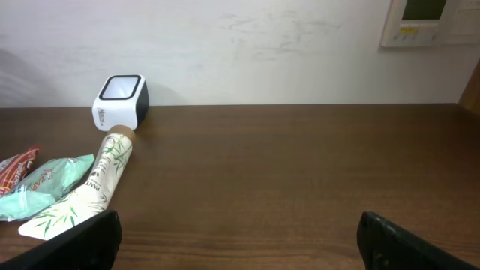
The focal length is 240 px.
the pale green packet seen at x=49, y=183 horizontal offset from tool tip (centimetres; use signs: + is right)	-25
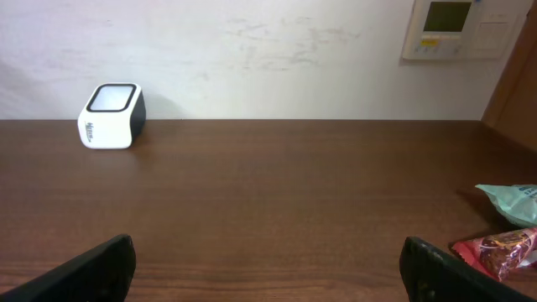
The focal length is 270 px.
the pale green packet seen at x=513, y=198 horizontal offset from tool tip (centimetres; count right as positive)	+30
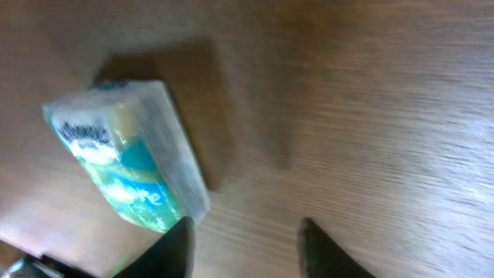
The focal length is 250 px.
the pale green packet seen at x=116, y=124 horizontal offset from tool tip (centimetres; count right as positive)	-5
